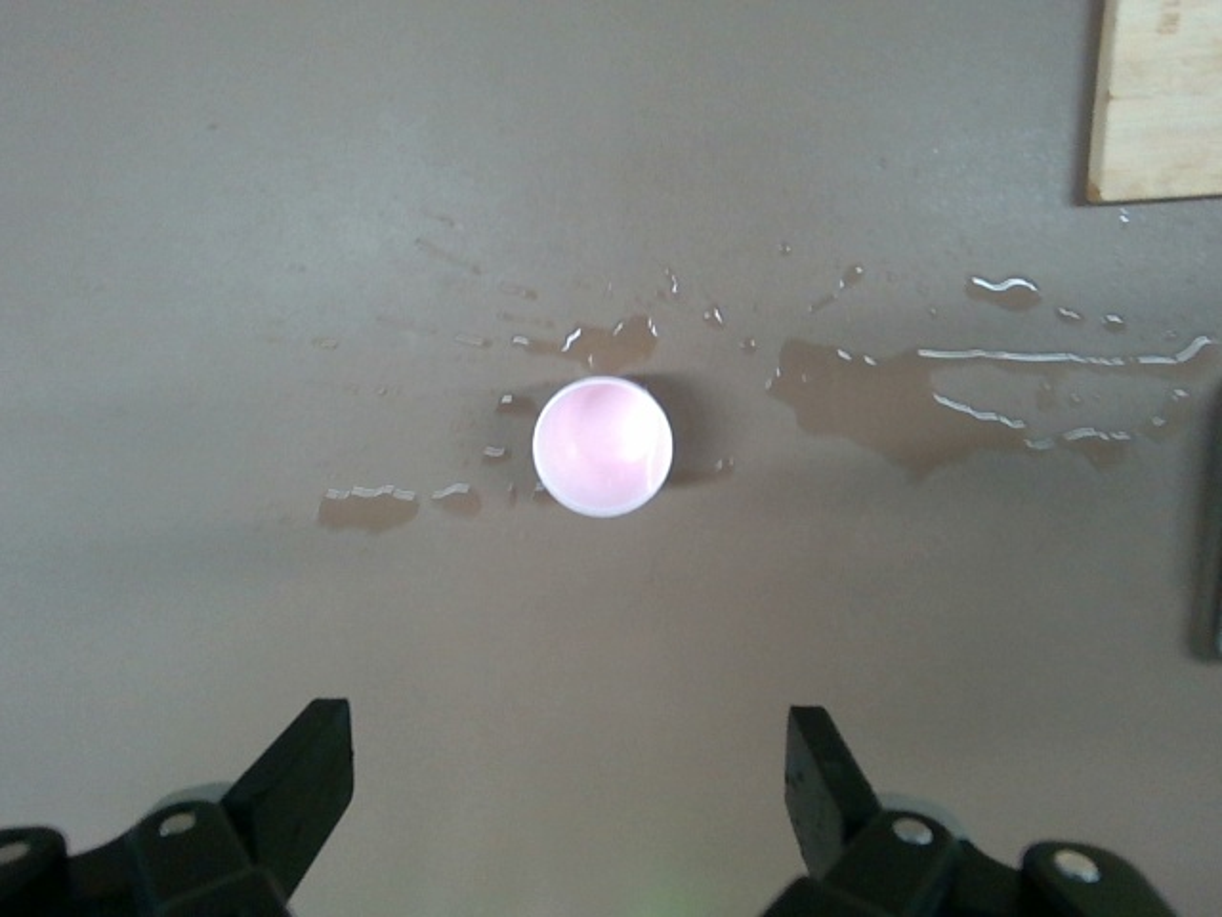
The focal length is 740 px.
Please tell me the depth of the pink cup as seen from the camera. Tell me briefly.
Looks like 43.3 cm.

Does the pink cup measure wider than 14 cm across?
Nope.

